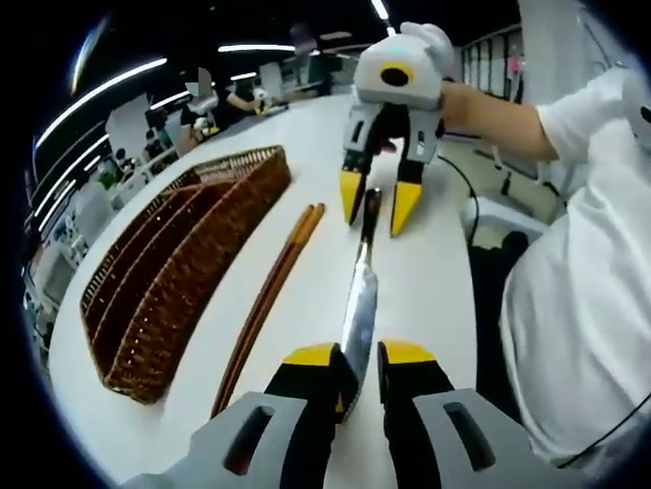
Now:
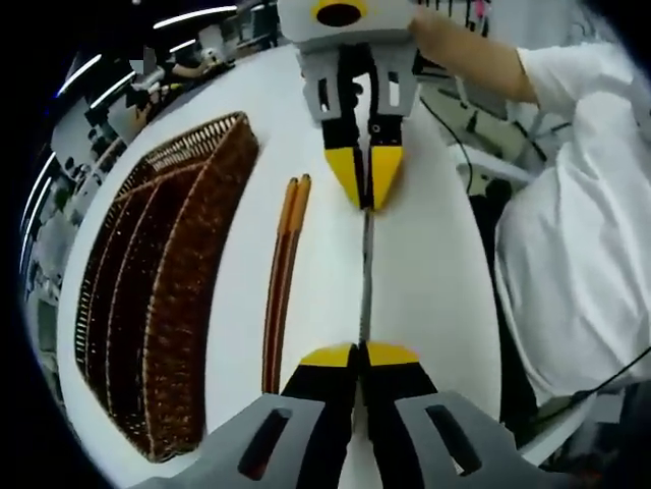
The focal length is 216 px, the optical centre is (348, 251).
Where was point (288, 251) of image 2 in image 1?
[290, 257]
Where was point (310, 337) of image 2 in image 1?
[287, 328]
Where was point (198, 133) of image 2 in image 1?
[243, 158]
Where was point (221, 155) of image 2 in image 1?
[256, 175]
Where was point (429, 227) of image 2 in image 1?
[420, 255]
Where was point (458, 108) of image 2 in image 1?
[492, 169]
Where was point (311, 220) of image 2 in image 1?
[317, 238]
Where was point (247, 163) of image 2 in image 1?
[278, 189]
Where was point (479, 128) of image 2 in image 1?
[512, 191]
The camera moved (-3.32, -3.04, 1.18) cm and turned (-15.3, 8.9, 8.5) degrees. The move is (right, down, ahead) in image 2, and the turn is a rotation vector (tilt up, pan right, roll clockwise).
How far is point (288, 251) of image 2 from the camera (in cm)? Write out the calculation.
Same point in image 1: (290, 257)
Lens distortion: small
Corrected for the turn = (290, 257) rotated by (15.3, -8.9, -8.5) degrees = (247, 209)
Disparity in y = 209 - 251 = -42 px
Pixels from centre = 209 - 251 = -42 px
Depth = (focal length * move down - pixels from centre * move ahead) / disparity = (216 * (-3.04) - (-42) * 1.18) / (-42) = (-656.64 - (-49.56)) / (-42) = -607.08 / (-42) = 14.5 cm
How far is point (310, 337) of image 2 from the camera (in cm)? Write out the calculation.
Same point in image 1: (287, 328)
Lens distortion: small
Corrected for the turn = (287, 328) rotated by (15.3, -8.9, -8.5) degrees = (262, 280)
Disparity in y = 280 - 337 = -57 px
Pixels from centre = 280 - 251 = 29 px
Depth = (focal length * move down - pixels from centre * move ahead) / disparity = (216 * (-3.04) - 29 * 1.18) / (-57) = (-656.64 - 34.22) / (-57) = -690.86 / (-57) = 12.1 cm
